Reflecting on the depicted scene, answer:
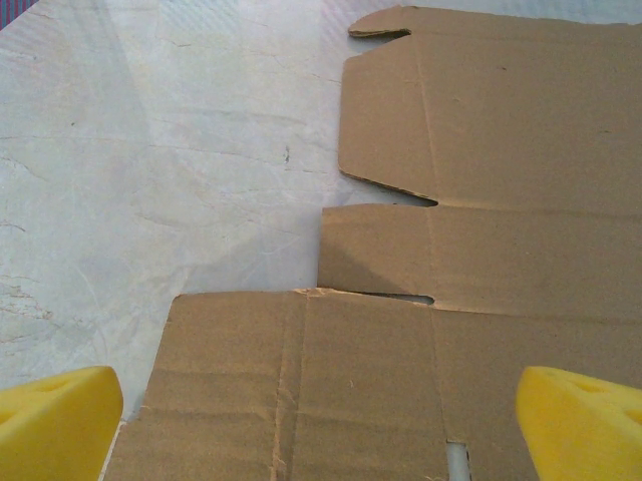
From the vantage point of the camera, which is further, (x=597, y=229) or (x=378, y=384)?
(x=597, y=229)

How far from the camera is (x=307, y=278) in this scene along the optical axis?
0.545ft

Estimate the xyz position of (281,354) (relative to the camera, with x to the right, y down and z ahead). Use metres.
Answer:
(-0.013, 0.042, 0.146)

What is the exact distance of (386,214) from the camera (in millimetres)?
188

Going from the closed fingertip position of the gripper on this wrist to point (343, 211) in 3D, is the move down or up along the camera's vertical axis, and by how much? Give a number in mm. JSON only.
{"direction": "up", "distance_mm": 49}

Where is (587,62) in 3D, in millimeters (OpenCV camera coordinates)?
(194, -128, 278)

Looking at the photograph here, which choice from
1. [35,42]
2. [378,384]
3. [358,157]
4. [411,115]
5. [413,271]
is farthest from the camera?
[35,42]

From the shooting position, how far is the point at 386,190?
0.649ft

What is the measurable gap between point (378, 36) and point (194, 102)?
15.1 cm

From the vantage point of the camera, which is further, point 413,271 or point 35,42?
point 35,42

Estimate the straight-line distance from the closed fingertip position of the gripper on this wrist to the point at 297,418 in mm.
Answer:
48

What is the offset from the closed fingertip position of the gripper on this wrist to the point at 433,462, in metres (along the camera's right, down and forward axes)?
(0.037, 0.036, 0.033)

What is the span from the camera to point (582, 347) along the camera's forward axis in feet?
0.495

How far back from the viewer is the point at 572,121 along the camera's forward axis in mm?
237

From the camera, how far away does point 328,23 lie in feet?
0.989

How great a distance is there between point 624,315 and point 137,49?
31.8cm

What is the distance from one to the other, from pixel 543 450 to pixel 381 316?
3.06 inches

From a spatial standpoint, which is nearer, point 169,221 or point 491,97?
point 169,221

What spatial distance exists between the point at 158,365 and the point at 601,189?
0.741 ft

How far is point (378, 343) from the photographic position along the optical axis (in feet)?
0.491

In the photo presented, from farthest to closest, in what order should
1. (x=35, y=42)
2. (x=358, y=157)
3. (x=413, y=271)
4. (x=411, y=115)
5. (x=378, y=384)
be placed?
1. (x=35, y=42)
2. (x=411, y=115)
3. (x=358, y=157)
4. (x=413, y=271)
5. (x=378, y=384)

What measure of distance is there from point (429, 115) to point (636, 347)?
0.506ft

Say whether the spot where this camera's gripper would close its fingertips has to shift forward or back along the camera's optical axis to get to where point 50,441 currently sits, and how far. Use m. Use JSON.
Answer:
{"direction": "back", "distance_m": 0.023}

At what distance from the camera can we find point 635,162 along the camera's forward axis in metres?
0.216

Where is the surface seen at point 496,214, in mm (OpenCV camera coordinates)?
(88, -13, 190)

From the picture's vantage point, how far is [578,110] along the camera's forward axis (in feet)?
0.800

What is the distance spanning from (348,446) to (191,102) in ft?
0.670
